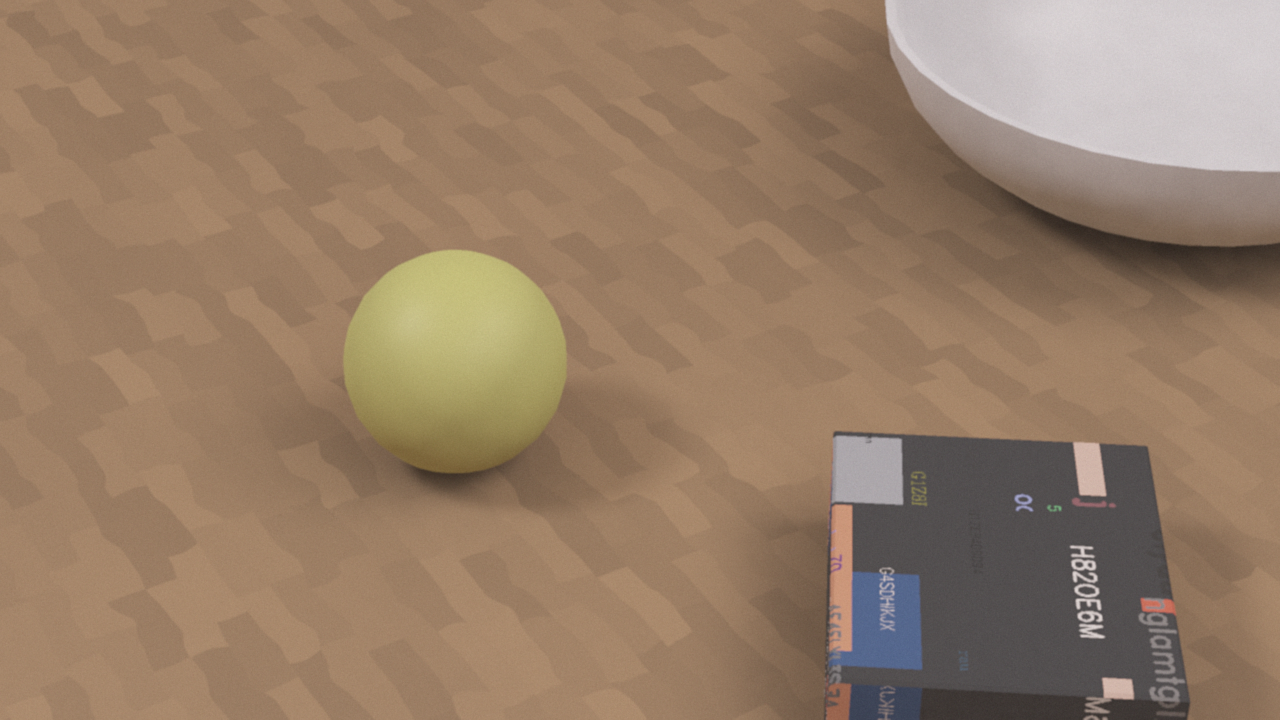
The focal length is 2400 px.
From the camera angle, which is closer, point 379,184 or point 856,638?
point 856,638

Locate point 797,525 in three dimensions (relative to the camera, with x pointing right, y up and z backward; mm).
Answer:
(39, -41, -602)

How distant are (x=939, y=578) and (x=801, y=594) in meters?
0.049

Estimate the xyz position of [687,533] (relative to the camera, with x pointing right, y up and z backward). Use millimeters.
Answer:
(12, -43, -599)

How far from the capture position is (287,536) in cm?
59.8

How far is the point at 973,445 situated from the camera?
0.582 meters

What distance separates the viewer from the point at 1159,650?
20.48 inches

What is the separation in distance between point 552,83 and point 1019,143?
0.189 metres

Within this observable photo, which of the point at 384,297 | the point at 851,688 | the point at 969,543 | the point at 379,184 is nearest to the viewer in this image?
the point at 851,688

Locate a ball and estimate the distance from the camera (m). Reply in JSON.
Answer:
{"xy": [455, 361], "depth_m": 0.583}

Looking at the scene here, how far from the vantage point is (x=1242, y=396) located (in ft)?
2.131

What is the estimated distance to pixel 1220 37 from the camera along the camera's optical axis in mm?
796

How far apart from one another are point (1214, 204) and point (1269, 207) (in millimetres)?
15

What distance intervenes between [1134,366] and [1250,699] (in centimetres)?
13.5

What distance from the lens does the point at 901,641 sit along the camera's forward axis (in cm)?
52.2

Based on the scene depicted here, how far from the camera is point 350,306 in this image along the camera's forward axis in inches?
26.98

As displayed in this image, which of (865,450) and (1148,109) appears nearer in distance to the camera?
(865,450)

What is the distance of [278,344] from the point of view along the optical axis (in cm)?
66.9
